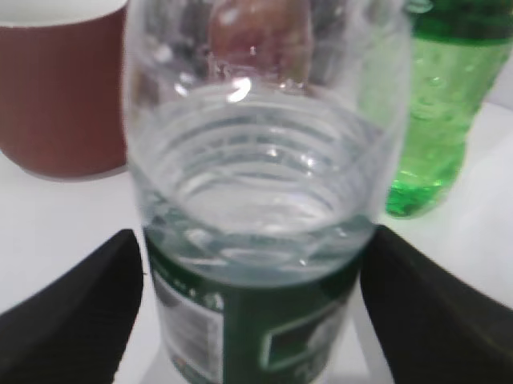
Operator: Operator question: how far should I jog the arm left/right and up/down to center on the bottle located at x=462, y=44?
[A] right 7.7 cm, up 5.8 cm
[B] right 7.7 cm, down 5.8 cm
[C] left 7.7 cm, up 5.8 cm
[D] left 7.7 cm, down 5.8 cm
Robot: A
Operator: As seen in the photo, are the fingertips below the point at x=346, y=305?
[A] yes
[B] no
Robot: B
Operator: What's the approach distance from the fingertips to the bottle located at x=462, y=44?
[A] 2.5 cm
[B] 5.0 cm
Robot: B
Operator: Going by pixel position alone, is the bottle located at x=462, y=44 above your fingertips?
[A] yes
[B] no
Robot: A
